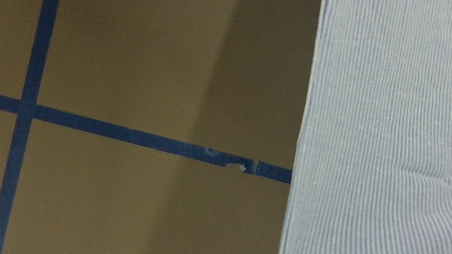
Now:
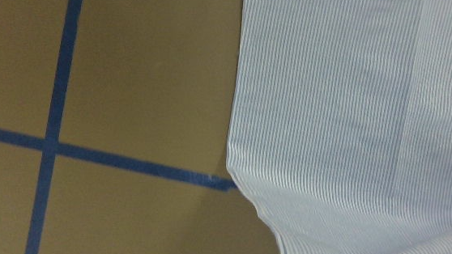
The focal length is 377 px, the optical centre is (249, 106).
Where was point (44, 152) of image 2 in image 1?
[20, 114]
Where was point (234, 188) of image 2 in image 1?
[234, 163]
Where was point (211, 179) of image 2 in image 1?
[207, 152]
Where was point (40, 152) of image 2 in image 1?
[15, 114]
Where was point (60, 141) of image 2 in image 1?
[38, 104]
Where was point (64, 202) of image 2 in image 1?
[40, 173]
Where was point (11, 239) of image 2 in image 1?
out of view
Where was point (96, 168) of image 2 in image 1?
[78, 135]
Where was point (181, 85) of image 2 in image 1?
[178, 45]
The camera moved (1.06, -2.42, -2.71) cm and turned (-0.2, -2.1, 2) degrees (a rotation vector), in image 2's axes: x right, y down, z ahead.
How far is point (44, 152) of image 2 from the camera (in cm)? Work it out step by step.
In image 1: (20, 114)
Lens distortion: small
Without the rotation = (20, 114) rotated by (0.2, 2.1, -2) degrees = (39, 120)
Parallax in y = 120 - 152 = -32 px
Pixels from centre = 120 - 106 = 14 px
Depth = (focal length · move down - pixels from centre · move ahead) / parallax = (377 · (-2.42) - 14 · (-2.71)) / (-32) = (-912.34 - (-37.94)) / (-32) = -874.4 / (-32) = 27.3 cm
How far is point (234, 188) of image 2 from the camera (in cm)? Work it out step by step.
In image 1: (234, 163)
Lens distortion: small
Without the rotation = (234, 163) rotated by (0.2, 2.1, -2) degrees = (250, 162)
Parallax in y = 162 - 188 = -26 px
Pixels from centre = 162 - 106 = 56 px
Depth = (focal length · move down - pixels from centre · move ahead) / parallax = (377 · (-2.42) - 56 · (-2.71)) / (-26) = (-912.34 - (-151.76)) / (-26) = -760.58 / (-26) = 29.3 cm
